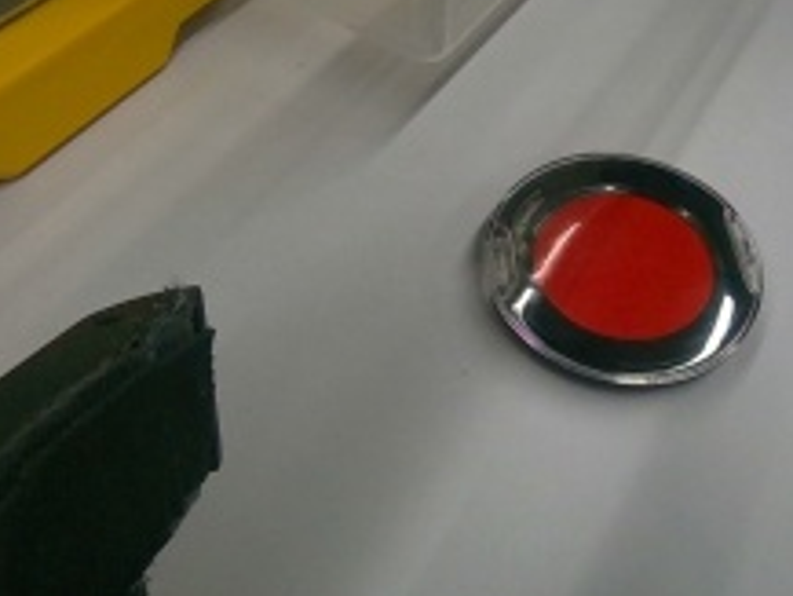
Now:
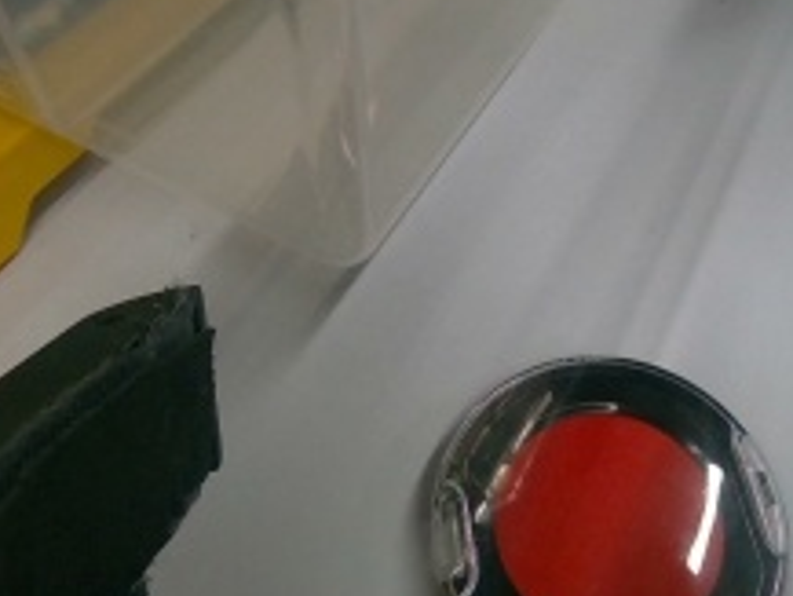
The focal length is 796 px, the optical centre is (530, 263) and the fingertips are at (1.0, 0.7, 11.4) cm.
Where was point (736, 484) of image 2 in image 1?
[725, 246]
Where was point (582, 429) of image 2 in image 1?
[607, 203]
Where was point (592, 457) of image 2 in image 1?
[613, 221]
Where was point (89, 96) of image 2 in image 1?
out of view
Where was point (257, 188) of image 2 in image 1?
[373, 15]
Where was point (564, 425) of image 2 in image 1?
[594, 199]
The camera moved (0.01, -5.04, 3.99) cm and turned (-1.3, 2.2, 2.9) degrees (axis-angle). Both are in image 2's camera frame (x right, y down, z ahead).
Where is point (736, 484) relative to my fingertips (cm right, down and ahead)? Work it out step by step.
Match in image 1: (725, 246)
Lens distortion: small
Corrected for the turn = (725, 246) rotated by (1.3, -2.2, -2.9) degrees = (692, 219)
Shift in y = 219 - 484 = -265 px
Pixels from centre = 219 - 263 = -44 px
Depth = (focal length * move down - pixels from centre * move ahead) / shift = (796 * (-5.04) - (-44) * 3.99) / (-265) = (-4011.84 - (-175.56)) / (-265) = -3836.28 / (-265) = 14.5 cm
Right of the camera = (x - centre x) * depth / focal length = (736 - 530) * 14.5 / 796 = 3.8 cm
Down from the camera = (y - centre y) * depth / focal length = (484 - 263) * 14.5 / 796 = 4.0 cm
From the fingertips = (right, down, depth) - fingertips = (3.8, 4.0, 14.5) - (1.0, 0.7, 11.4) = (2.8, 3.3, 3.1) cm
If I closed now, would that point be between the fingertips? no
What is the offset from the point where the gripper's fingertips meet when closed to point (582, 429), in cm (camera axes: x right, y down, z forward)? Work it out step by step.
Match in image 1: (607, 203)
Lens distortion: small
Corrected for the turn = (607, 203) rotated by (1.3, -2.2, -2.9) degrees = (573, 182)
Shift in y = 182 - 429 = -247 px
Pixels from centre = 182 - 263 = -81 px
Depth = (focal length * move down - pixels from centre * move ahead) / shift = (796 * (-5.04) - (-81) * 3.99) / (-247) = (-4011.84 - (-323.19)) / (-247) = -3688.65 / (-247) = 14.9 cm
Right of the camera = (x - centre x) * depth / focal length = (582 - 530) * 14.9 / 796 = 1.0 cm
Down from the camera = (y - centre y) * depth / focal length = (429 - 263) * 14.9 / 796 = 3.1 cm
From the fingertips = (right, down, depth) - fingertips = (1.0, 3.1, 14.9) - (1.0, 0.7, 11.4) = (0.0, 2.4, 3.5) cm
If I closed now, would that point be between the fingertips? no
